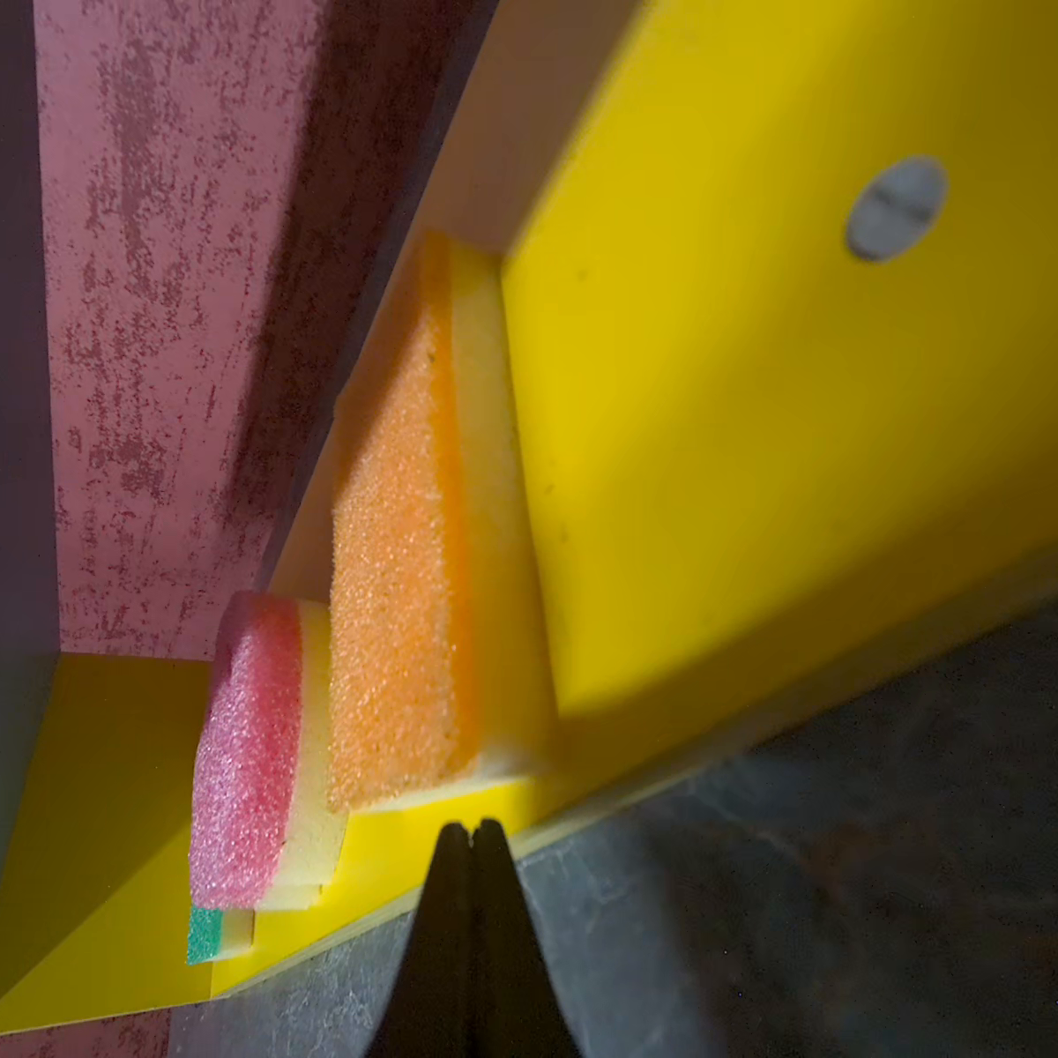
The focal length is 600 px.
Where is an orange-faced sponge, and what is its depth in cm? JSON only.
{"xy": [441, 659], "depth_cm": 10.1}
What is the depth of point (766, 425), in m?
0.073
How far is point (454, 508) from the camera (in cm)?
11.0
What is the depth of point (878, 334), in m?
0.063
